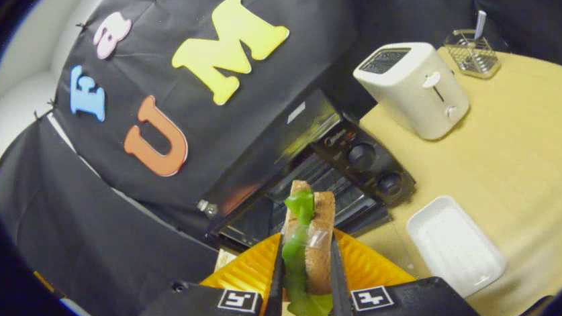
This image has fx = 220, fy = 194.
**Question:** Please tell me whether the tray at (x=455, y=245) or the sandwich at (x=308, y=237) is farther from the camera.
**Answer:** tray

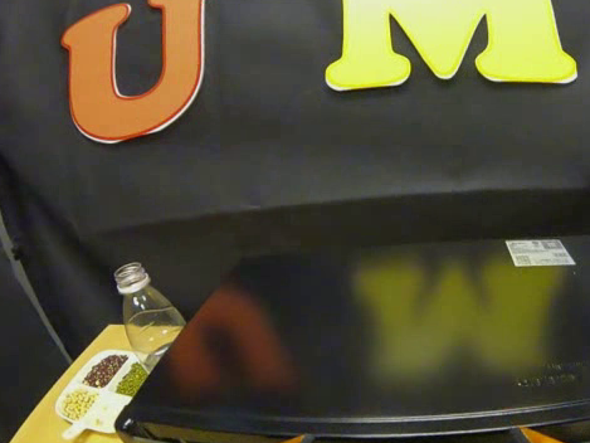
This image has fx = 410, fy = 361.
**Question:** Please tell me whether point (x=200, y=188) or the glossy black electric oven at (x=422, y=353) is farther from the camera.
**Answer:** point (x=200, y=188)

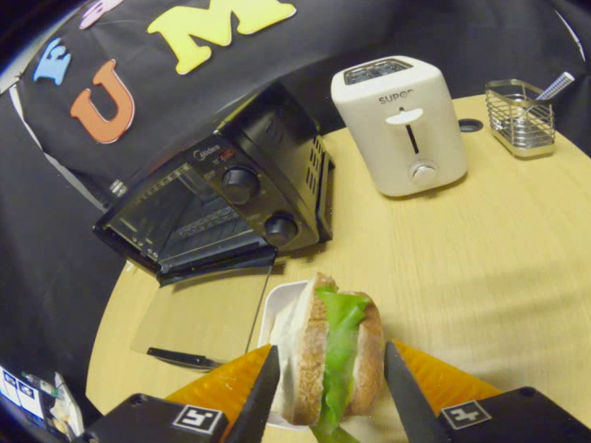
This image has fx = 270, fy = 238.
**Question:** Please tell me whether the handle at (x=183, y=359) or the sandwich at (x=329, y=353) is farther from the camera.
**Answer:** handle

